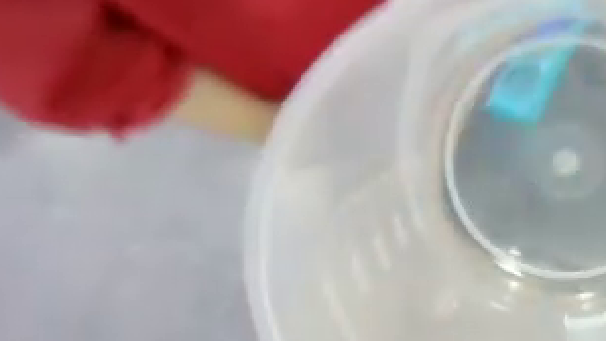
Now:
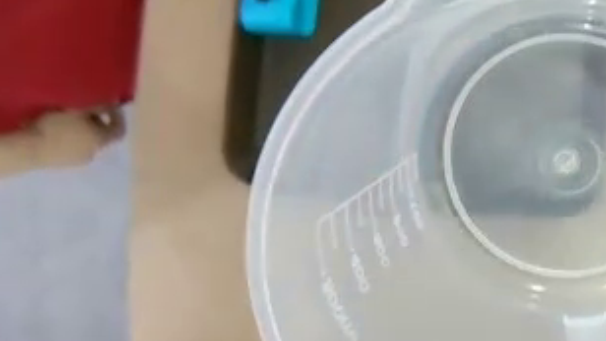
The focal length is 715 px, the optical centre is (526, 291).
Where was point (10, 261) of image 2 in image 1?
[101, 235]
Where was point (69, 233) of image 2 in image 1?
[167, 231]
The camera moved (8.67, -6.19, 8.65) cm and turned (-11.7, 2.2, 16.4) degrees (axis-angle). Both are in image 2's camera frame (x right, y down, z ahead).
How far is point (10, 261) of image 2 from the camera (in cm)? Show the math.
Match in image 1: (101, 235)
Lens distortion: too large to triangulate
Depth ≈ 144.7 cm
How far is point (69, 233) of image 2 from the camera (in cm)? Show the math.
Match in image 1: (167, 231)
Lens distortion: too large to triangulate
Depth ≈ 144.7 cm
